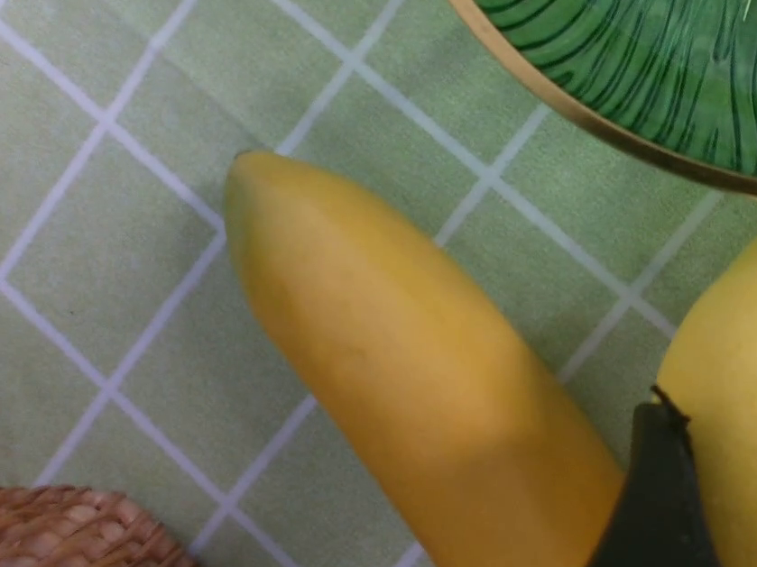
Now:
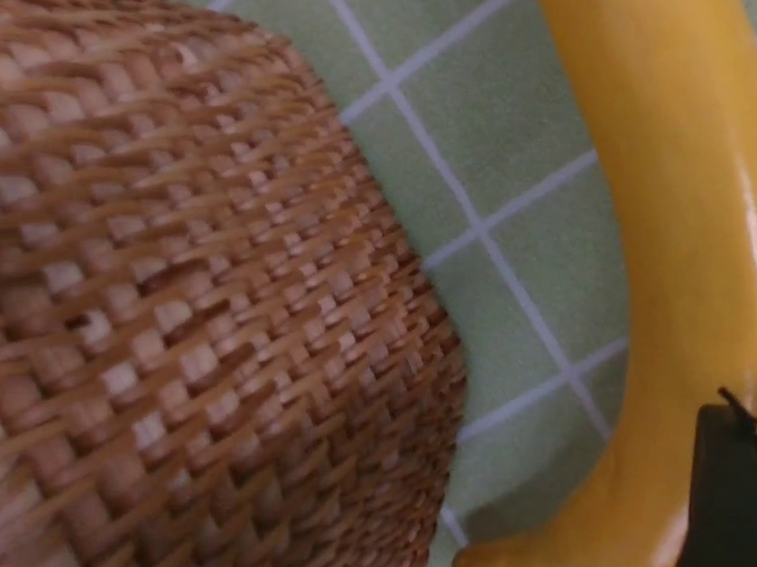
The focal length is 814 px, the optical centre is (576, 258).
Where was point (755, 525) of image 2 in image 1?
on the gripper
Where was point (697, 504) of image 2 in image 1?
on the gripper
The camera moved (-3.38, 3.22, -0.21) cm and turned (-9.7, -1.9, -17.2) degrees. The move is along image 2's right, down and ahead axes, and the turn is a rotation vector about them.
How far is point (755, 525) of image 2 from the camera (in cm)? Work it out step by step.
Same point in image 1: it moves with the camera, so can't triangulate
Depth ≈ 8.1 cm
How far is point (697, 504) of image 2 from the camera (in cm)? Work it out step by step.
Same point in image 1: it moves with the camera, so can't triangulate
Depth ≈ 8.6 cm
